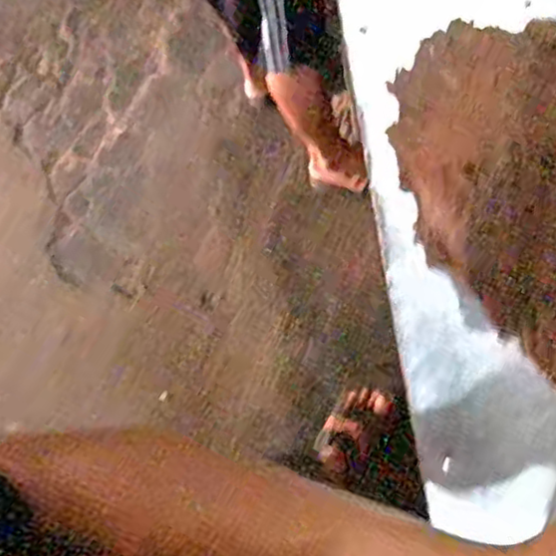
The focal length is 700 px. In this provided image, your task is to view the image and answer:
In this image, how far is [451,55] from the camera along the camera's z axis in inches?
24.96

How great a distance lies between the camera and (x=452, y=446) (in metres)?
0.53

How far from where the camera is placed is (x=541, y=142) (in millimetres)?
528

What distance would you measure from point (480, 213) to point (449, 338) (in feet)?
0.34

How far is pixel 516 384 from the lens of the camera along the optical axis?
53.4cm

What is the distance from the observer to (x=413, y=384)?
552 millimetres

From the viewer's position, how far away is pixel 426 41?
646 mm

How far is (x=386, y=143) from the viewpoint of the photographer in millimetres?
622

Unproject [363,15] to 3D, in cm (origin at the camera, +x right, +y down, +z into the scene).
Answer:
(8.5, -25.8, 67.6)

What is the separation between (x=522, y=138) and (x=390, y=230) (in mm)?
137

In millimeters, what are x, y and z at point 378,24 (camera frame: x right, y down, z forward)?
(99, -247, 669)

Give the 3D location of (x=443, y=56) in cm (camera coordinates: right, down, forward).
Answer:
(15.6, -20.9, 63.6)

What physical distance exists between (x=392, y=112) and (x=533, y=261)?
198 mm

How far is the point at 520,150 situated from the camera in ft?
1.75

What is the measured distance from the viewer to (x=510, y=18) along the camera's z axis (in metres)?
0.64
